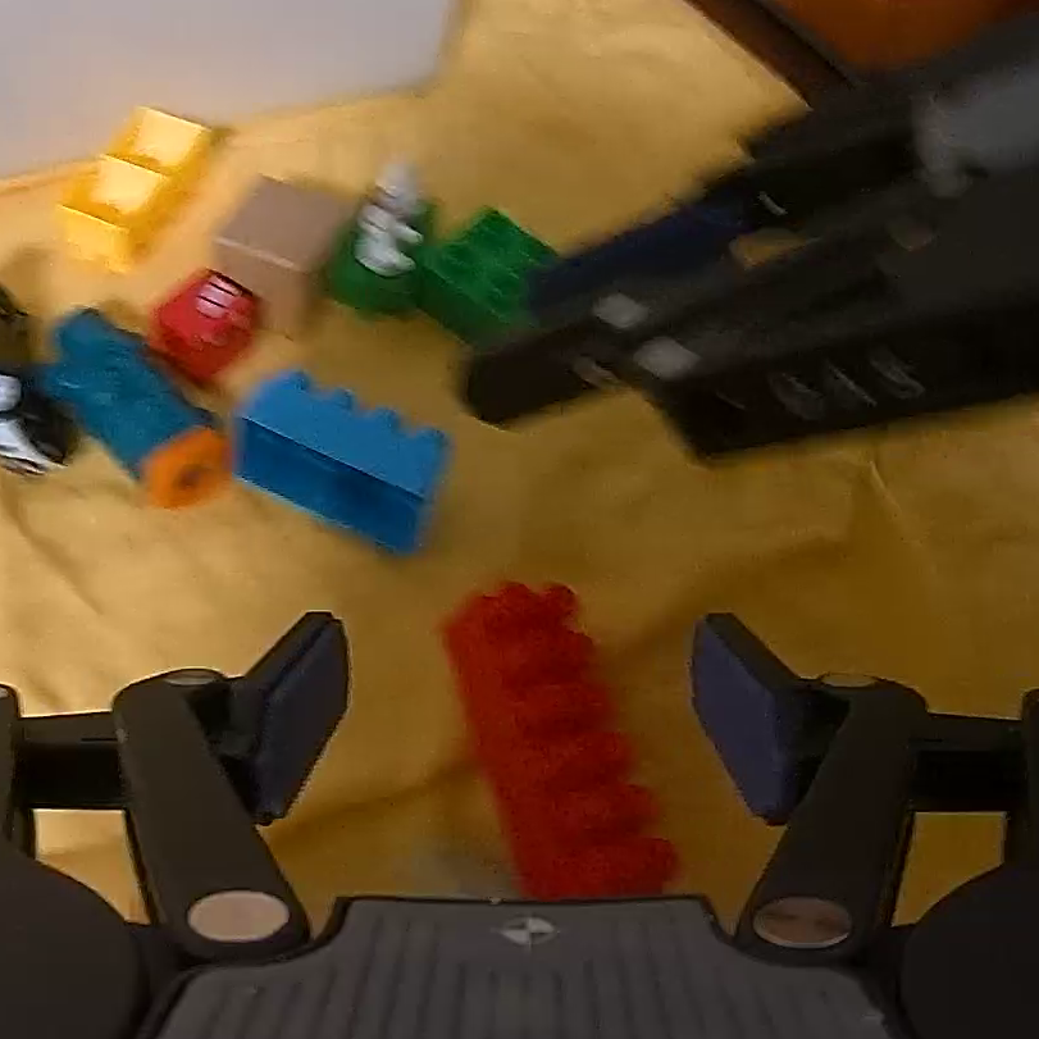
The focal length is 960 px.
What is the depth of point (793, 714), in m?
0.100
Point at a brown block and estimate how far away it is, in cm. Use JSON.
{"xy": [273, 245], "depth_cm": 23.6}
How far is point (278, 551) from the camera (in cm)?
21.7
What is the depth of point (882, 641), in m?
0.230
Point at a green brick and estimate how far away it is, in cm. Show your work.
Pixel: (472, 279)
Opposite edges: (446, 327), (519, 227)
Size in the image = sqrt((519 - 446)^2 + (327 - 227)^2) = 124 px
Real size: about 3.5 cm
Distance = focal length * real size / size in the image = 960 * 3.5 / 124 = 27.1 cm
